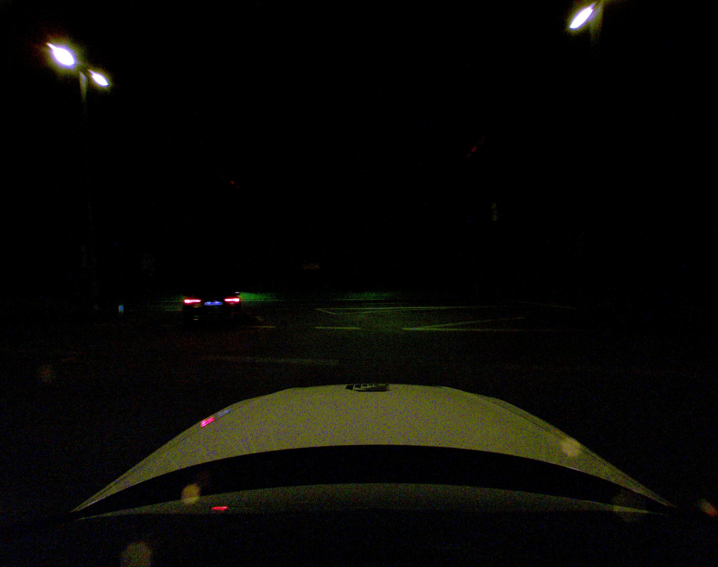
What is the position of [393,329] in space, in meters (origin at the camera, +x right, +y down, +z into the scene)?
(0.96, 1.51, 8.71)

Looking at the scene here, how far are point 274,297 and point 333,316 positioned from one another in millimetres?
12853

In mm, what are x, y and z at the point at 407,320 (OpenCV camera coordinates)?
(1711, 1480, 10489)

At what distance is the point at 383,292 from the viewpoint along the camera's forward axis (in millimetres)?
23222

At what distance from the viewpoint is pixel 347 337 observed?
754 centimetres

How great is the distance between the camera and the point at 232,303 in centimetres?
909

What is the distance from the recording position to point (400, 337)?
7.45 meters

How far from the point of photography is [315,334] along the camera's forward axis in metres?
8.05

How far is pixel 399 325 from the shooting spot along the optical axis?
9.48 m

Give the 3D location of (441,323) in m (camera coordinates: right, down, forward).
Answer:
(2.80, 1.47, 9.69)

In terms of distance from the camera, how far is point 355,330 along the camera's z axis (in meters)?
8.53

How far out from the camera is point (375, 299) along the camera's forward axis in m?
22.2

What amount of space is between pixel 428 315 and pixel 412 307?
139 inches

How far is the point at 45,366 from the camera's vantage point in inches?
206
